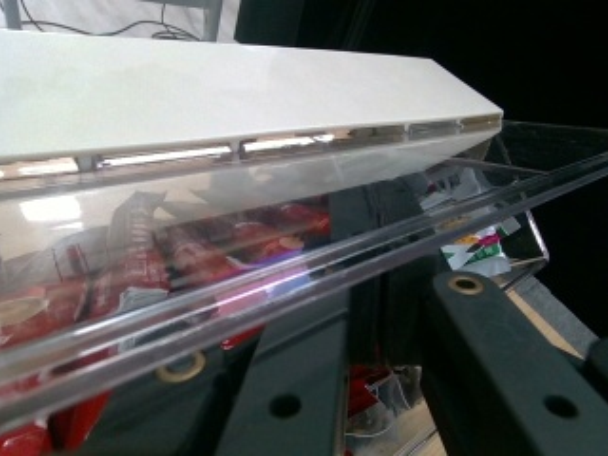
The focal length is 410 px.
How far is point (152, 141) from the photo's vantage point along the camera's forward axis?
12.6cm

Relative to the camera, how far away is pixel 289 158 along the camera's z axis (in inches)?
6.43

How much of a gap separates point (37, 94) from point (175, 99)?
0.039m

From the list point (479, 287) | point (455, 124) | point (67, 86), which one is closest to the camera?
point (479, 287)

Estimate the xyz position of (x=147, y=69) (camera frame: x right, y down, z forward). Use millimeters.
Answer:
(-55, -56, 152)

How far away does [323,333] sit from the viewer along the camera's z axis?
64mm

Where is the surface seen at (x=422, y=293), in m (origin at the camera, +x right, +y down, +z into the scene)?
(0.022, 0.012, 0.075)

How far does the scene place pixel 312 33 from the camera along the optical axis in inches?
51.71

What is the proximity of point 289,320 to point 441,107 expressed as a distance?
0.181 metres

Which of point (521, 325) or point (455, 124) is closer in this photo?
point (521, 325)

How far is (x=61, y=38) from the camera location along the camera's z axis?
0.149 metres

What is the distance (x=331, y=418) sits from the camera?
4.8cm

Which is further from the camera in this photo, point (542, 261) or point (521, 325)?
point (542, 261)

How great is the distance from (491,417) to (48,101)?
13.6cm

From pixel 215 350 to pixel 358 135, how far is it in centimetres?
13.6

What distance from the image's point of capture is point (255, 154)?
150 mm

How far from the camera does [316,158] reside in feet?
0.553

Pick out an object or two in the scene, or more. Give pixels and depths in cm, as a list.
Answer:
- white hinge strip (175, 94): 14.7 cm
